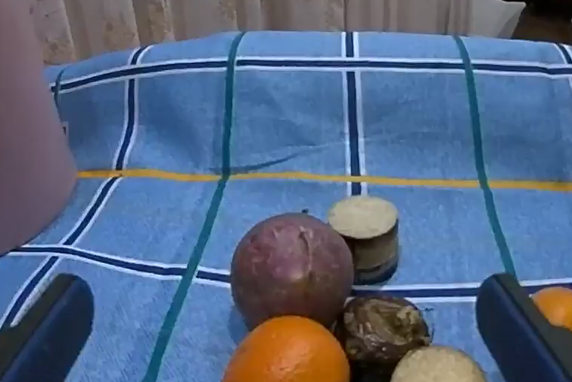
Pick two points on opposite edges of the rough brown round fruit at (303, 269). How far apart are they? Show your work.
Real size ≈ 4.7 cm
Opposite edges: (230, 271), (353, 269)
Apparent size = √((353 - 230)² + (271 - 269)²) = 123 px
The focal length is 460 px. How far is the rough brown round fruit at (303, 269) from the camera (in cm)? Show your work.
Depth = focal length · real size / apparent size = 460 · 4.7 / 123 = 17.6 cm
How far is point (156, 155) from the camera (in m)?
0.299
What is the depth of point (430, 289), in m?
0.200
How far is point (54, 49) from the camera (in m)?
0.817
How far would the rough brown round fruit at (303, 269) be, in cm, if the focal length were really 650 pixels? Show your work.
Depth = focal length · real size / apparent size = 650 · 4.7 / 123 = 24.8 cm
